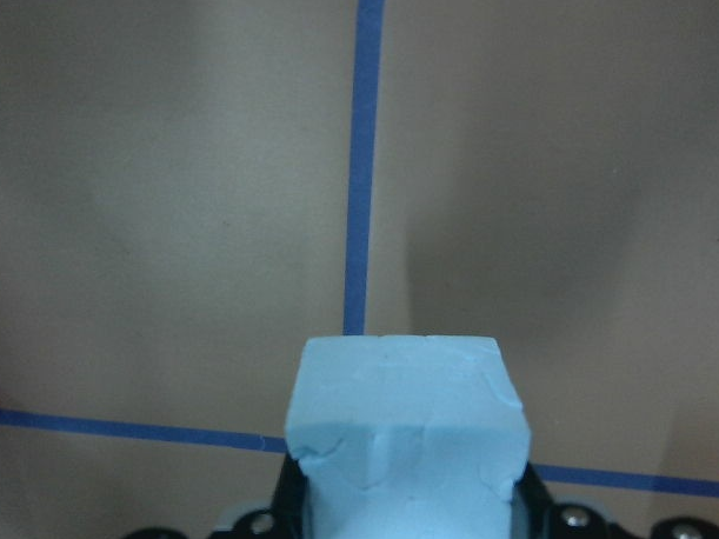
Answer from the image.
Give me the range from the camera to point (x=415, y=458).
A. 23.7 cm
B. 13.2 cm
B. 13.2 cm
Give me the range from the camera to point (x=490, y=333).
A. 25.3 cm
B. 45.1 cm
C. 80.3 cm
A. 25.3 cm
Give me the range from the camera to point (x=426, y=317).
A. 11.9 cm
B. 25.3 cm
B. 25.3 cm
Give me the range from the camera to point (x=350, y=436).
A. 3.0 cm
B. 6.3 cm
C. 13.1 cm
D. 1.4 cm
C. 13.1 cm
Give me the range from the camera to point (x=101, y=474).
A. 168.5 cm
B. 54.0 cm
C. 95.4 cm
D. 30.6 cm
D. 30.6 cm
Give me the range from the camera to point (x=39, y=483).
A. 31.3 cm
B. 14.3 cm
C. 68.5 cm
A. 31.3 cm
